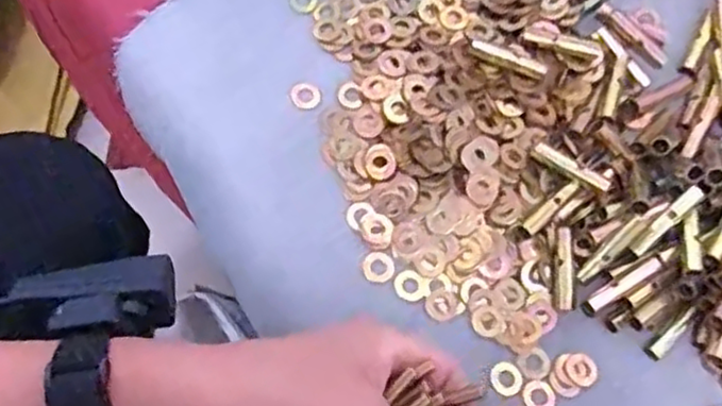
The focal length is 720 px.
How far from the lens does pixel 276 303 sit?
378 millimetres

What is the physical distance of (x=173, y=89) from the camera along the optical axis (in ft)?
1.314

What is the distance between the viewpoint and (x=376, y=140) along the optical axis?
15.26 inches

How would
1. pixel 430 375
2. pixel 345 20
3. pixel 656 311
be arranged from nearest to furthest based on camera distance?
pixel 430 375
pixel 656 311
pixel 345 20

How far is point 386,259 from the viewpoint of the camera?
377 mm

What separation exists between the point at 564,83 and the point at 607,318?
132mm

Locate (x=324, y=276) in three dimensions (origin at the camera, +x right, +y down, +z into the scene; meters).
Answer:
(-0.019, 0.039, 0.379)

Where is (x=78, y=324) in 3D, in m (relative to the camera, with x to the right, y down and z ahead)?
(-0.123, 0.053, 0.302)

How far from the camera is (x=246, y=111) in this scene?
0.398 metres

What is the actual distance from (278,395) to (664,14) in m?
0.323

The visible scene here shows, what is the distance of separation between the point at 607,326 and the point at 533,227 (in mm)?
63

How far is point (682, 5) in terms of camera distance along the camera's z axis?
17.40 inches

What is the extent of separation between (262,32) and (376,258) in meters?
0.145

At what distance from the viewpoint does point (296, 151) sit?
1.290 feet

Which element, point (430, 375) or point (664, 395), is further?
point (664, 395)

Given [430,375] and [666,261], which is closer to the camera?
[430,375]

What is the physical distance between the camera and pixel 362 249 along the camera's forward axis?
0.380 m

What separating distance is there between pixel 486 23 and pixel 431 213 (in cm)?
12.0

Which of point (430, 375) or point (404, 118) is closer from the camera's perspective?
point (430, 375)

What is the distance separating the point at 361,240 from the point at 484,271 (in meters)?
0.067

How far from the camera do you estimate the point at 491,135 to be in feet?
1.291

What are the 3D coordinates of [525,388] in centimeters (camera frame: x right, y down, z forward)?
(8.3, 9.4, 36.7)

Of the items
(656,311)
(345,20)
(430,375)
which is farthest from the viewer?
(345,20)
